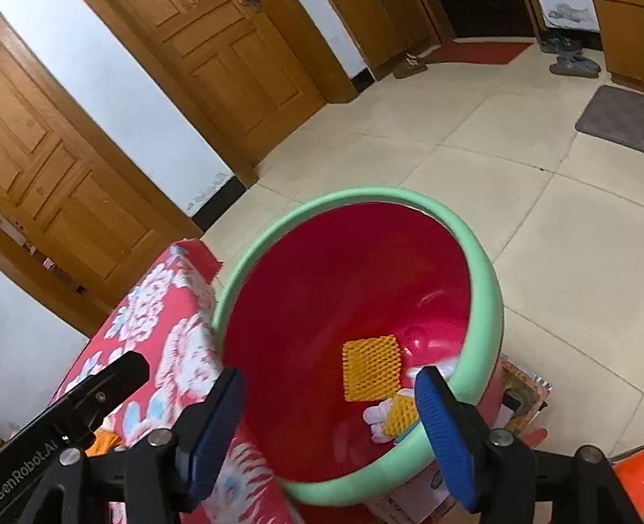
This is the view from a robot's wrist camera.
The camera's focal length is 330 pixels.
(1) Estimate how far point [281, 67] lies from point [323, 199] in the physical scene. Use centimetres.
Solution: Roughly 209 cm
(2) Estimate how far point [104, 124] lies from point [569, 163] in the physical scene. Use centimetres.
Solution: Roughly 199 cm
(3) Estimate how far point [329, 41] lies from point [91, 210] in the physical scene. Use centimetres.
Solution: Roughly 179 cm
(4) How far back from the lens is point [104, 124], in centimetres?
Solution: Roughly 133 cm
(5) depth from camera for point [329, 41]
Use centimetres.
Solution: Roughly 180 cm
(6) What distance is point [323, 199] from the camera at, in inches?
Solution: Roughly 12 in
